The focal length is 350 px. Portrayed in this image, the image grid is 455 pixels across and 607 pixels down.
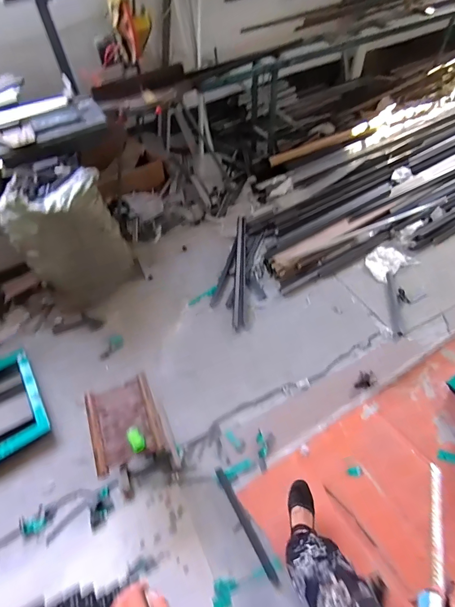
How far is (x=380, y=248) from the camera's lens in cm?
219.0

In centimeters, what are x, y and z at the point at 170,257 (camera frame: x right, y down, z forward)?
(-37.7, -30.6, 229.5)

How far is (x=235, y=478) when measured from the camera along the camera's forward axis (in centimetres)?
135.5

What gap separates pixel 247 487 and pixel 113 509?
52.4 centimetres

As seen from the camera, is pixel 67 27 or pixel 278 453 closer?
pixel 278 453

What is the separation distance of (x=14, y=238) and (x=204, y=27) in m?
1.767

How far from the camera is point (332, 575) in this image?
0.726 m

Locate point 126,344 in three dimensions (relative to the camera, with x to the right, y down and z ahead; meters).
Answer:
(-0.519, 0.211, 1.785)

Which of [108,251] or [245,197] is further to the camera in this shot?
[245,197]

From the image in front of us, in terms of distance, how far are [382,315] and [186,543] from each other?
1.403 meters

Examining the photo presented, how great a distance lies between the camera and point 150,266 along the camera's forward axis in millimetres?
2240

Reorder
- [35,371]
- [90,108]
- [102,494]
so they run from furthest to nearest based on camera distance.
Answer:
[90,108], [35,371], [102,494]

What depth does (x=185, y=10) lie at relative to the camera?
2168 mm

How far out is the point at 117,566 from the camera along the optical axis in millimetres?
1237

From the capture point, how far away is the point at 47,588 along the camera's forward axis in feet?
3.971

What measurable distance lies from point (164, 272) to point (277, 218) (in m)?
0.858

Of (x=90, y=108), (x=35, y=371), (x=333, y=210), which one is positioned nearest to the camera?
(x=35, y=371)

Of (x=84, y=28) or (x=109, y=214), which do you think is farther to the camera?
(x=84, y=28)

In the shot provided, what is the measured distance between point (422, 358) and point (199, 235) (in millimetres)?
1528

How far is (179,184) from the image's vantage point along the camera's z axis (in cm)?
252.1

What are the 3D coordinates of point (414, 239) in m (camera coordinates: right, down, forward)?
(1.197, -0.411, 2.223)

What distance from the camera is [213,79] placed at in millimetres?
2199

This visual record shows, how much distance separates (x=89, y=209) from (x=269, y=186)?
137.4 centimetres
